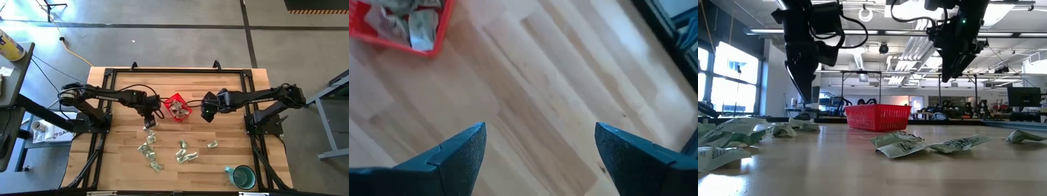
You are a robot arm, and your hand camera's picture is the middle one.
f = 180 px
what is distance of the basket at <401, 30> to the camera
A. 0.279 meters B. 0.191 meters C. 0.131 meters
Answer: B.
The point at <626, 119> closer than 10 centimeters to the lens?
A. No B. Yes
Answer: A.
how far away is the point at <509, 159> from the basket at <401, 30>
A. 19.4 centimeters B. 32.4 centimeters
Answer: A.
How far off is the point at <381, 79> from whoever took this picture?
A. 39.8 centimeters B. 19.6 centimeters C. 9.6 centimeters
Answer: B.
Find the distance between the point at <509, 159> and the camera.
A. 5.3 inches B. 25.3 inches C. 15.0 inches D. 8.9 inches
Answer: D.
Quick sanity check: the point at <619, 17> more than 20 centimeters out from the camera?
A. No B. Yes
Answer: B.
